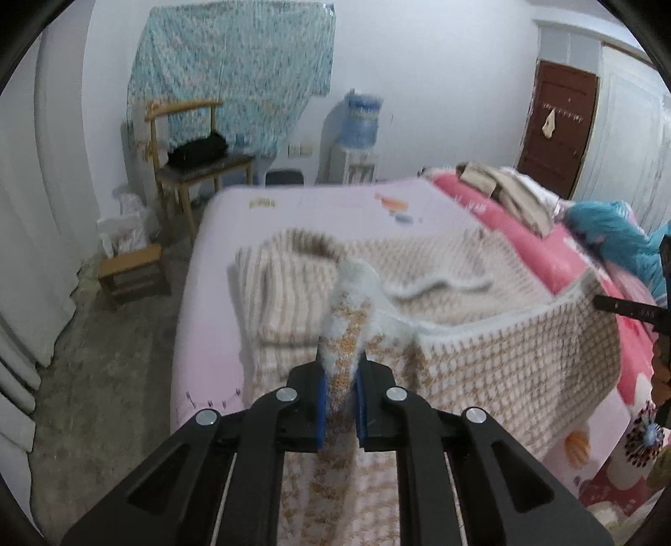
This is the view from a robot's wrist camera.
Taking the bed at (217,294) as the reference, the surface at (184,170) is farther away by 59.7 centimeters.
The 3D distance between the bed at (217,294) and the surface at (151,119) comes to 112.3 centimeters.
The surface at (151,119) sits 76.2 centimeters from the camera.
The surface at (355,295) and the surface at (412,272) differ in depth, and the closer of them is the surface at (355,295).
